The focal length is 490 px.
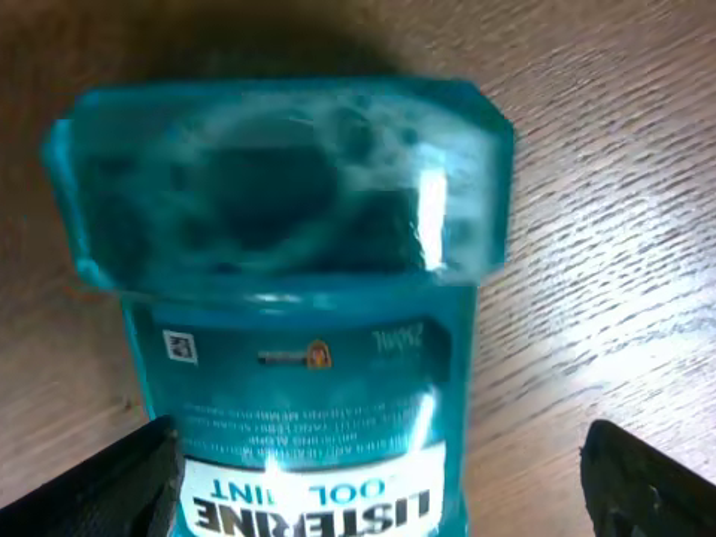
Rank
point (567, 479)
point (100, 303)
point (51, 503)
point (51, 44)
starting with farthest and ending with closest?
point (567, 479) → point (100, 303) → point (51, 44) → point (51, 503)

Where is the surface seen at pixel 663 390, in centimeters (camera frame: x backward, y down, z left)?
(-14.6, 3.8, -9.5)

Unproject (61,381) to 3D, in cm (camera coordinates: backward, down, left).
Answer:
(-12.6, 2.9, 7.5)

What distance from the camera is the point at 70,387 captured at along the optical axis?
0.127 meters

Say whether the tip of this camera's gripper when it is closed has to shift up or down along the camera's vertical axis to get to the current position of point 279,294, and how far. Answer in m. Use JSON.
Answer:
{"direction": "up", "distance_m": 0.030}

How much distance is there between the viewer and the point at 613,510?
0.267 ft

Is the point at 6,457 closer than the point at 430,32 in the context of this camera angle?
No

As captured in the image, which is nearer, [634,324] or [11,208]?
[11,208]

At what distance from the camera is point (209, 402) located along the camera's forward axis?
0.089 metres

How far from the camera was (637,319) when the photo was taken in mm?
135

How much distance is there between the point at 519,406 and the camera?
0.468ft

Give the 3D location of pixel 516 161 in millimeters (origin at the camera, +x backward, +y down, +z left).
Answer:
(-113, -25, -38)

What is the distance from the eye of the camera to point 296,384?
0.282ft

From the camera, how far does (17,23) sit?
94 mm

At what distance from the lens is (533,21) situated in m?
0.102

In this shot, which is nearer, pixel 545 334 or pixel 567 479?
pixel 545 334

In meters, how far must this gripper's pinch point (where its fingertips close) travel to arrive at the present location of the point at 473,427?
0.060

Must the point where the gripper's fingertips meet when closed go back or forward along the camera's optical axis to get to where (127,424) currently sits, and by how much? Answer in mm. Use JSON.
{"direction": "forward", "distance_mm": 38}

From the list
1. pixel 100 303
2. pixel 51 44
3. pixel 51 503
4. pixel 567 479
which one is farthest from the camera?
pixel 567 479

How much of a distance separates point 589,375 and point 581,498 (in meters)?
0.052

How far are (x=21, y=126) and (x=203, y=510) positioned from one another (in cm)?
8.7

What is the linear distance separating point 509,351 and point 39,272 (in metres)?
0.120

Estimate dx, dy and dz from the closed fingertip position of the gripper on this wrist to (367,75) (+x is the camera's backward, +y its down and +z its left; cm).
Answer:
(-0.8, -7.6, 0.2)

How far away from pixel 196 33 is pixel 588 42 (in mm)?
84

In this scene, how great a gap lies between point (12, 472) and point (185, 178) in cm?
11.4

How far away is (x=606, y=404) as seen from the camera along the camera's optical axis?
146 millimetres

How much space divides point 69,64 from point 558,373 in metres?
0.143
